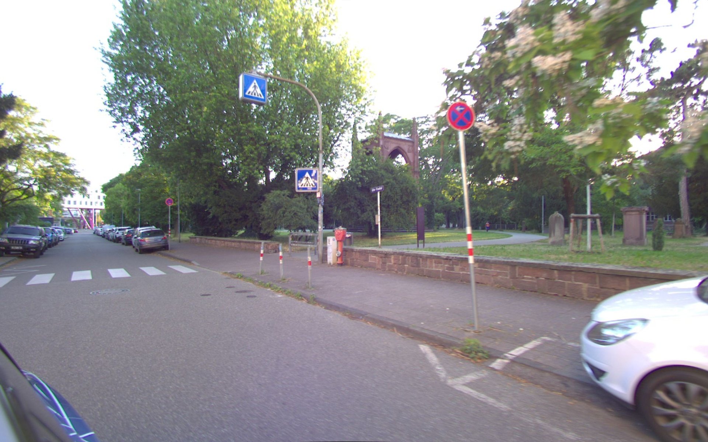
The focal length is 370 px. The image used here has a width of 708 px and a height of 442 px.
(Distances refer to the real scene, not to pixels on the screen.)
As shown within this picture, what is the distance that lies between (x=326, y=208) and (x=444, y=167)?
1595 inches

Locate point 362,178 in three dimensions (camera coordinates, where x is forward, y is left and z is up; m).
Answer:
(28.53, -1.06, 3.11)

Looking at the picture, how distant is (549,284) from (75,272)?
1463 cm

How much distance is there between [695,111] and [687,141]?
34 centimetres

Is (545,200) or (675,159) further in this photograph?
(545,200)

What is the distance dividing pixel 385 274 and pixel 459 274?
2177 mm

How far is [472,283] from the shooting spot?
831 centimetres

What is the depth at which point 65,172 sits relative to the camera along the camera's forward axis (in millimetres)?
39846

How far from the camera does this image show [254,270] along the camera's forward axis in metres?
12.0

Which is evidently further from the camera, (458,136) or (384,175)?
(384,175)

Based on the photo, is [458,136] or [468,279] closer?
[458,136]

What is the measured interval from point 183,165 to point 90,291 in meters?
17.0

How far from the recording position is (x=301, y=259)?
14971 millimetres

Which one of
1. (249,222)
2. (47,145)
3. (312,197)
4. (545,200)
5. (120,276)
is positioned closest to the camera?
(120,276)

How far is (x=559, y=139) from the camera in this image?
1215cm

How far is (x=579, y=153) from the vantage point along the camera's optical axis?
3.45 metres

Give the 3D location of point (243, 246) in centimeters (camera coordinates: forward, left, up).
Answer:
(2010, 574, -145)

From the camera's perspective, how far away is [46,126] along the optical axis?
3677 centimetres

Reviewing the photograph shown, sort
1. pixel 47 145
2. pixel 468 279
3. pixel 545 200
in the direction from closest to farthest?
pixel 468 279 < pixel 47 145 < pixel 545 200

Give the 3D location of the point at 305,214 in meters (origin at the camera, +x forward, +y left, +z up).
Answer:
(19.06, 2.21, 0.28)

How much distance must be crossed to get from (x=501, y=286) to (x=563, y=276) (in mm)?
1253

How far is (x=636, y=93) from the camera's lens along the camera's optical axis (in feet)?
10.0

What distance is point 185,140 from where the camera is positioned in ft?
75.6
